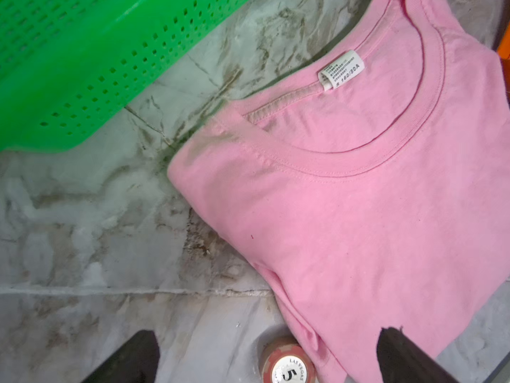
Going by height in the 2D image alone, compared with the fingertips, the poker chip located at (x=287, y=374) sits lower.
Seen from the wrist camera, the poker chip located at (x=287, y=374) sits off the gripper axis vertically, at 92 millimeters down.
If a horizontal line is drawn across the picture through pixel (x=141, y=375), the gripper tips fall above it.
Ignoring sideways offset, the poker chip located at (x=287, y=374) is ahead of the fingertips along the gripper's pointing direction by 39 millimeters.
